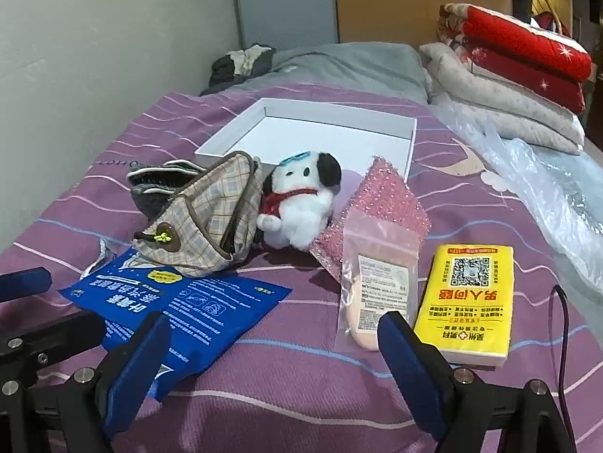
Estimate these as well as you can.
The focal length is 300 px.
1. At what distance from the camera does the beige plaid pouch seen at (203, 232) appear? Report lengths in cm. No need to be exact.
Approx. 21 centimetres.
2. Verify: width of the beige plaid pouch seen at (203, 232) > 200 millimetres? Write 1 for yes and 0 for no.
0
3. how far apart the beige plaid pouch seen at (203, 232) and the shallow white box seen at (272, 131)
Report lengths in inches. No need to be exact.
Approx. 12 inches.
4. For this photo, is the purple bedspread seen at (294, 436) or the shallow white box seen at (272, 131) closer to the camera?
The purple bedspread.
